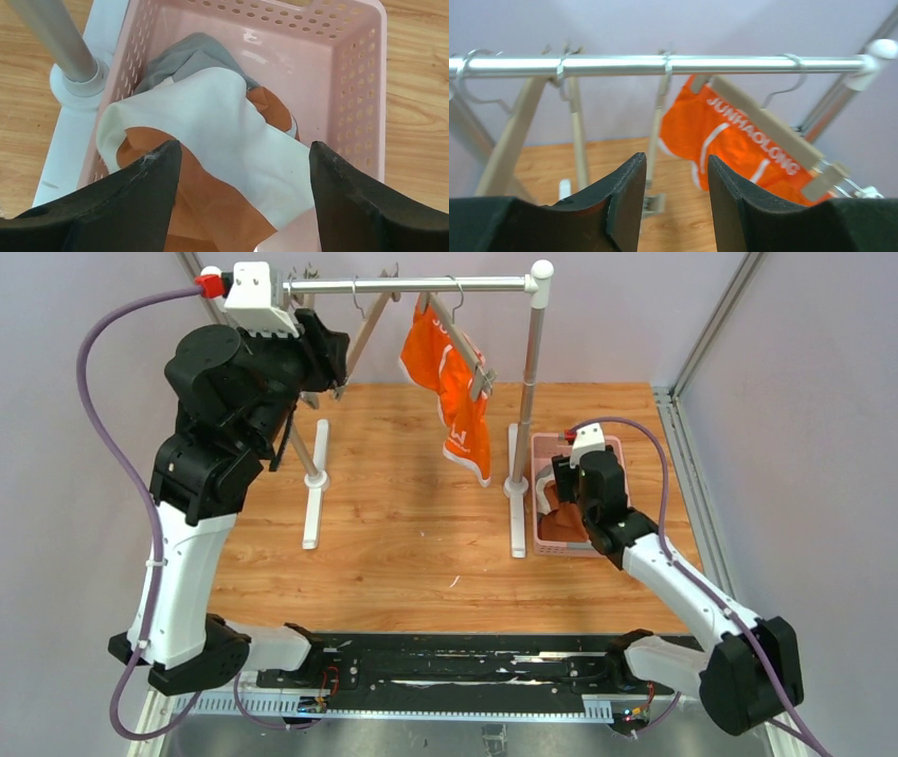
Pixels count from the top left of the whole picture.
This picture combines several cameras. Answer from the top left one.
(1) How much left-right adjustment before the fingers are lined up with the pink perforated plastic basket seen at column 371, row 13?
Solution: It comes to 4.2 inches right.
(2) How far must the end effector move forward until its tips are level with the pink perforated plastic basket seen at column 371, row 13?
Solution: The pink perforated plastic basket seen at column 371, row 13 is 7.3 inches ahead.
